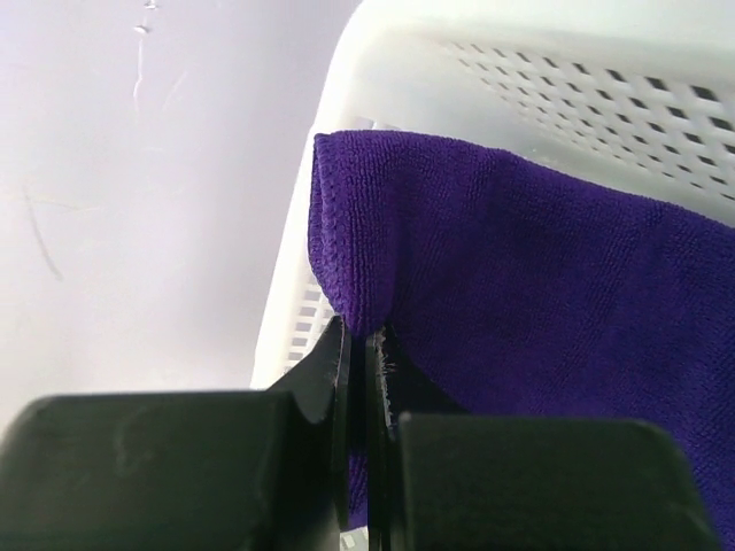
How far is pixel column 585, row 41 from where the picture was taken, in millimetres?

About 100 millimetres

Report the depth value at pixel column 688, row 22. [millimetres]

About 78 millimetres

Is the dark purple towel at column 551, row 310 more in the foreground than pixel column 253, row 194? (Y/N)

Y

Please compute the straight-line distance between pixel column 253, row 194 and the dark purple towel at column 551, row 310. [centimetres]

About 27.7 centimetres

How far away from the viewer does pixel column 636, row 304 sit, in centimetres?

About 13.9 centimetres

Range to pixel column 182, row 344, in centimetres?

About 40.8 centimetres

